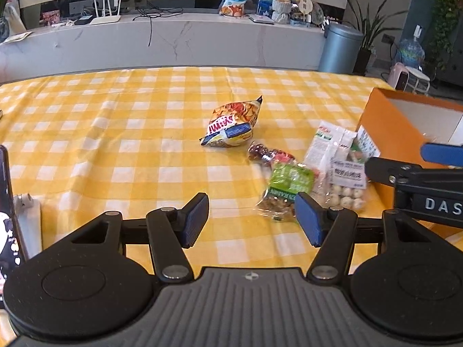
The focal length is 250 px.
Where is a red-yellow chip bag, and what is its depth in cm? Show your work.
Location: (231, 124)
Edge pixels: (227, 103), (236, 145)
Size in pixels = sqrt((236 - 227)**2 + (145 - 103)**2) = 43 px
True size ~ 6.1 cm
Distance from the camera = focal length * true size / size in pixels = 250 * 6.1 / 43 = 35.5 cm
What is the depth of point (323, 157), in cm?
34.4
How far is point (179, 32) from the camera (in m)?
1.40
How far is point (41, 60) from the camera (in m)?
1.20
